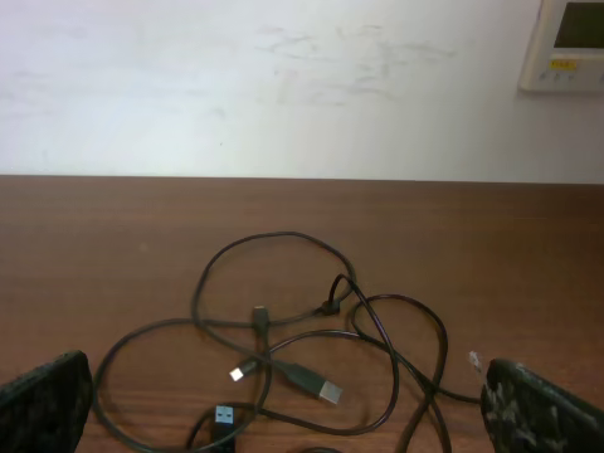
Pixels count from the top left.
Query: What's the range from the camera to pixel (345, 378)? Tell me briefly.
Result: The distance from the camera to pixel (345, 378) is 30.5cm.
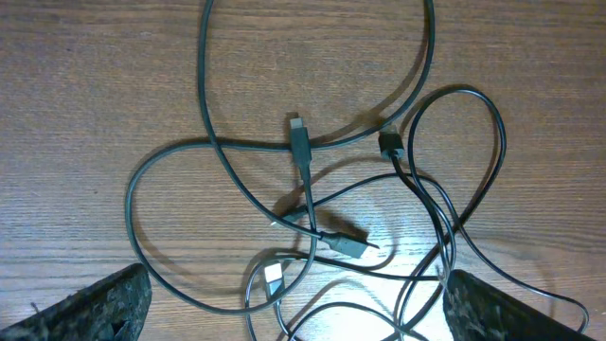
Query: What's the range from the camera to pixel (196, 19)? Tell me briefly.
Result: The distance from the camera to pixel (196, 19) is 19.0cm.
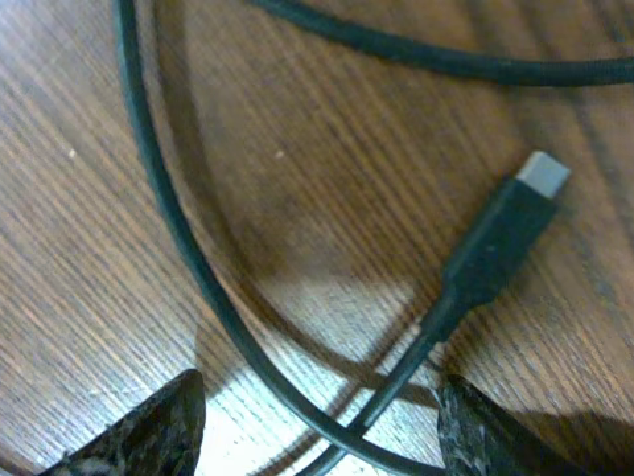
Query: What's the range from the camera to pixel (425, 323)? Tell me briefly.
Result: The distance from the camera to pixel (425, 323) is 9.3cm.
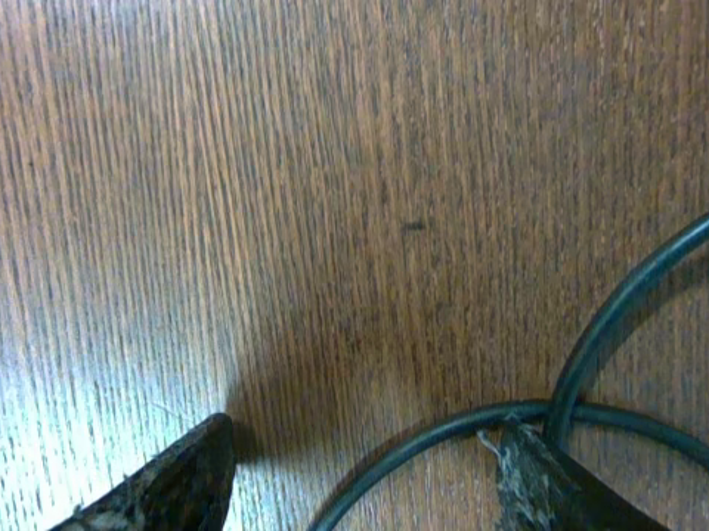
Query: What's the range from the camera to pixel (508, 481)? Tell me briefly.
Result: The distance from the camera to pixel (508, 481) is 8.6cm.
